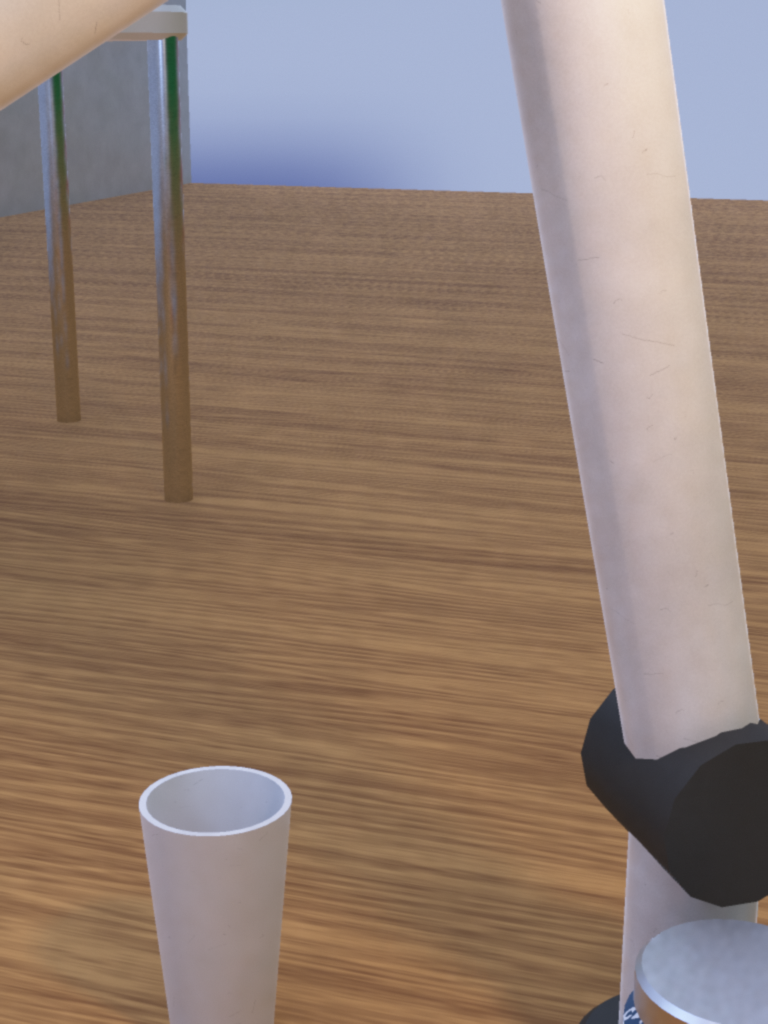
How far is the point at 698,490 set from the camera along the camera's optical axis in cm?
53.6

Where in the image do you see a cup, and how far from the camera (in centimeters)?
(218, 890), 64.6 centimeters

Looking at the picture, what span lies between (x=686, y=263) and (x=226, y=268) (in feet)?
8.843

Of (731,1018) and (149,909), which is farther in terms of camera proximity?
(149,909)

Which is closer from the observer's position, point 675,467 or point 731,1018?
point 731,1018

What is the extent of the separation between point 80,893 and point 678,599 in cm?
40.8

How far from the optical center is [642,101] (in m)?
0.491

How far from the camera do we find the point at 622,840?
2.847 ft

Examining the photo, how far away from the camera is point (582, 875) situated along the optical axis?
83.1 centimetres

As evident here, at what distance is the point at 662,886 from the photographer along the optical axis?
23.25 inches

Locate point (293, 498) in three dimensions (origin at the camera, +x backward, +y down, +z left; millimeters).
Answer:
(-1529, -13, 89)

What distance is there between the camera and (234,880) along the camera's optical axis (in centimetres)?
64.6

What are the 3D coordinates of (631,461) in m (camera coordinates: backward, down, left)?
(-0.531, -0.017, -0.084)

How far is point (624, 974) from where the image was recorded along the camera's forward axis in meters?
0.622

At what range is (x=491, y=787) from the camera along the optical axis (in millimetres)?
930

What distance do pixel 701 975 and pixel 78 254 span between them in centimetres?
304.1

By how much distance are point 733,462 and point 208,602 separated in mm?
681

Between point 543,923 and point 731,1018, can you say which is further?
point 543,923
